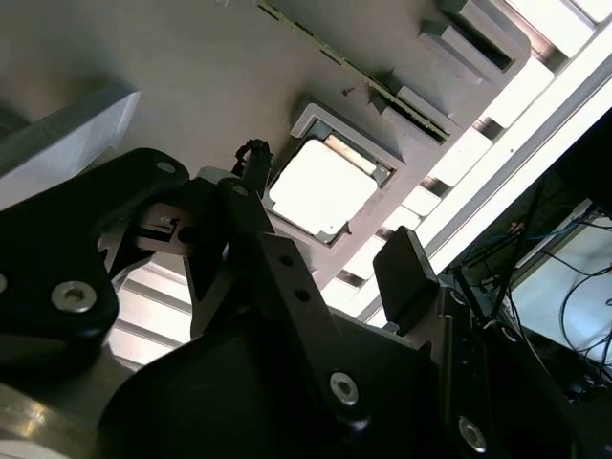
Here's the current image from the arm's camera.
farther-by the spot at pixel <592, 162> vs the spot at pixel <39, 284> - 857 mm
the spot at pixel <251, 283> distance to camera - 90 mm
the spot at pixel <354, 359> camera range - 73 mm
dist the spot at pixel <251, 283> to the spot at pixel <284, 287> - 11 mm
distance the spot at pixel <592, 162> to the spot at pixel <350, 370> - 1114 mm
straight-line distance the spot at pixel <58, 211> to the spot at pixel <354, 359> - 67 mm
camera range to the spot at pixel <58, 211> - 77 mm
